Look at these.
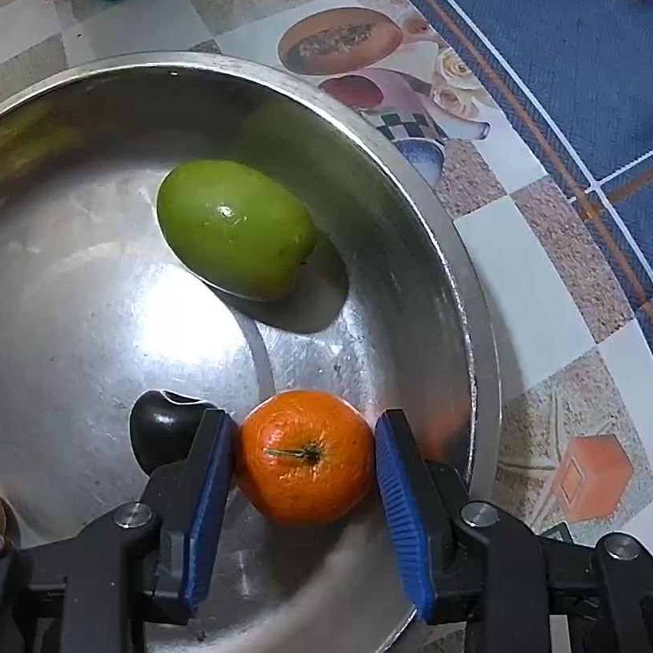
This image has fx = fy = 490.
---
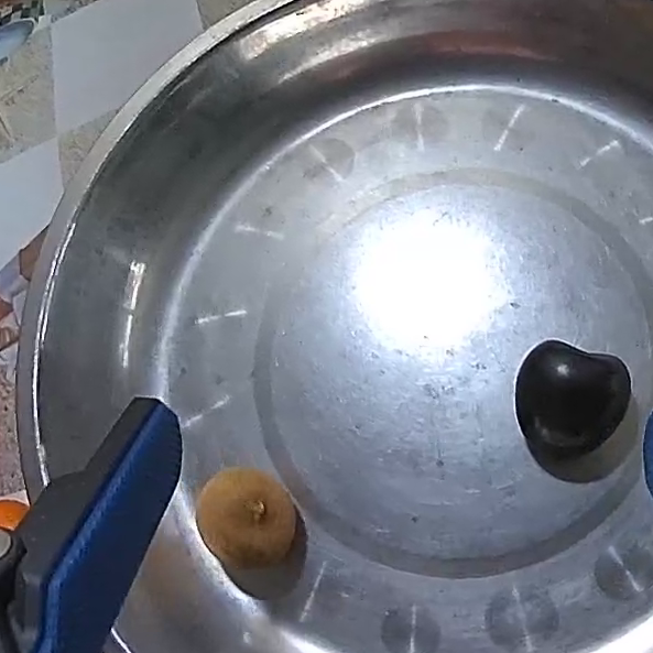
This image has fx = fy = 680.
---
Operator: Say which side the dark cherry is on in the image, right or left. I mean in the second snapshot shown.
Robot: Right.
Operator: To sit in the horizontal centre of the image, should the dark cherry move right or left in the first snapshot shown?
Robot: Right.
